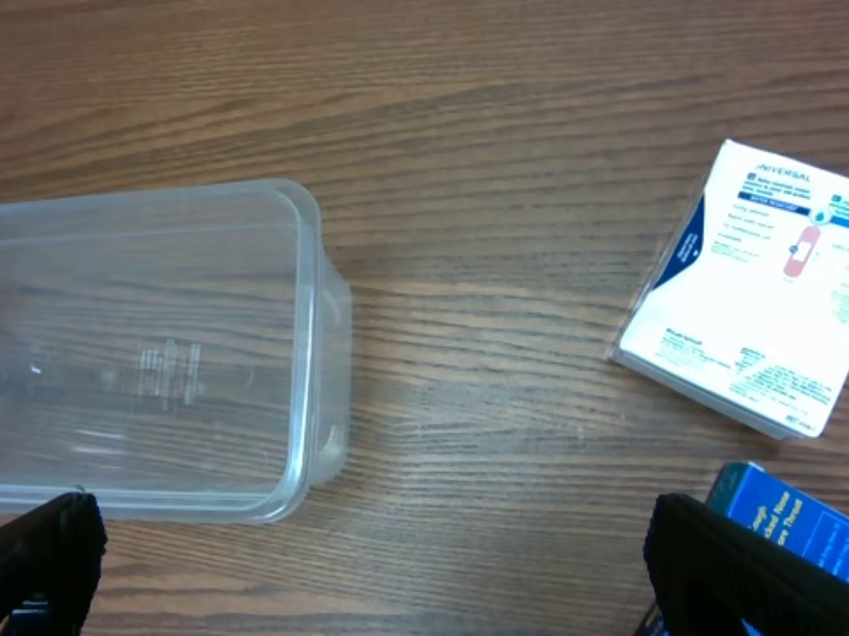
(1) From the TCP, which is closer: the white printed box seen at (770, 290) or the container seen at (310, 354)?
Solution: The container
